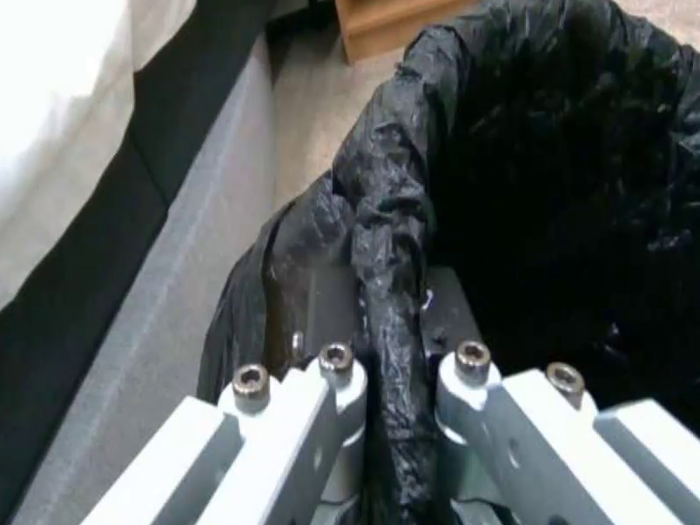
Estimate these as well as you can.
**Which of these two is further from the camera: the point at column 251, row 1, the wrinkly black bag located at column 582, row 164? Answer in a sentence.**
From the camera's viewpoint, the farther of the point at column 251, row 1 and the wrinkly black bag located at column 582, row 164 is the point at column 251, row 1.

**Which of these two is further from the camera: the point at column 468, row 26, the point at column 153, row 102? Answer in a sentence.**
From the camera's viewpoint, the farther of the point at column 468, row 26 and the point at column 153, row 102 is the point at column 153, row 102.

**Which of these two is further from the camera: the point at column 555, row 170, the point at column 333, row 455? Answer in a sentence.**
From the camera's viewpoint, the farther of the point at column 555, row 170 and the point at column 333, row 455 is the point at column 555, row 170.

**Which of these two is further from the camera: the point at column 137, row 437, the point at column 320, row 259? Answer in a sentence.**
From the camera's viewpoint, the farther of the point at column 137, row 437 and the point at column 320, row 259 is the point at column 137, row 437.

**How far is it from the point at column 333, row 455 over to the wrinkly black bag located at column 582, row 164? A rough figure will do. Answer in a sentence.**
The 3D distance between the point at column 333, row 455 and the wrinkly black bag located at column 582, row 164 comes to 0.15 m.

